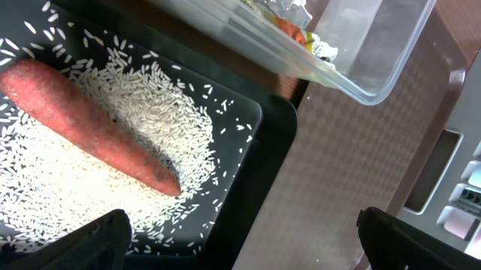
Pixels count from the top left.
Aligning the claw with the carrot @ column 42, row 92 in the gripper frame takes 10.4 cm left and 3.7 cm up.
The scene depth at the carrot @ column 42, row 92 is 12.6 cm.
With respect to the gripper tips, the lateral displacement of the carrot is 10.4 cm left.
